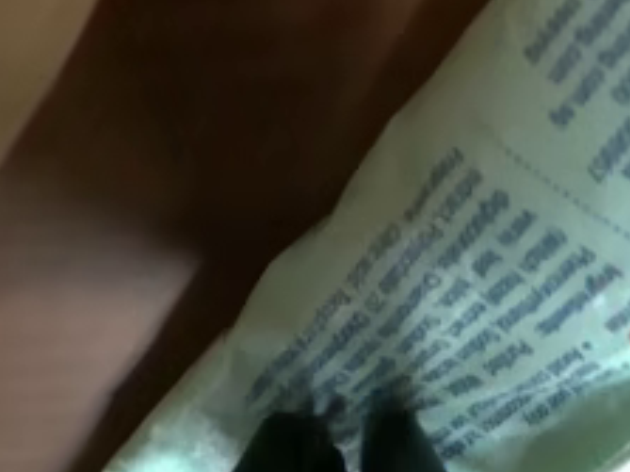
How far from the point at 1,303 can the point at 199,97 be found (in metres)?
0.03

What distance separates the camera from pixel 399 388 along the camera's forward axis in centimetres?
9.2

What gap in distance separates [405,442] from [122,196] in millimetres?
37

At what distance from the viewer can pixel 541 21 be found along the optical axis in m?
0.08

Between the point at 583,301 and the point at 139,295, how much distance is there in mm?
47

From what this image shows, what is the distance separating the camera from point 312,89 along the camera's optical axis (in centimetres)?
8.9

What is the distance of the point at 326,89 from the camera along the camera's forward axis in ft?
0.29

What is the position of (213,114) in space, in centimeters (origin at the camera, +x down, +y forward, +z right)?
(-1.2, 9.0, -1.0)

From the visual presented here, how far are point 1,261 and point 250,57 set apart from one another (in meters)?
0.04

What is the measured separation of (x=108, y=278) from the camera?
100 mm

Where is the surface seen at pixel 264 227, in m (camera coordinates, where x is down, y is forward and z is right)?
(-0.001, 0.097, -0.005)

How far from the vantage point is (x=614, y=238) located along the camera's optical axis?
82 mm

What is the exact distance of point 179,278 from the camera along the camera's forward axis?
10.0 cm

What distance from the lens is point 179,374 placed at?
10.8 centimetres

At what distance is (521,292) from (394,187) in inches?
0.60

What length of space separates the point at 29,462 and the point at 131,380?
18mm

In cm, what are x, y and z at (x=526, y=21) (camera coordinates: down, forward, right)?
(-1.9, 7.9, 1.8)

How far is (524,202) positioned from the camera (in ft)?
0.27
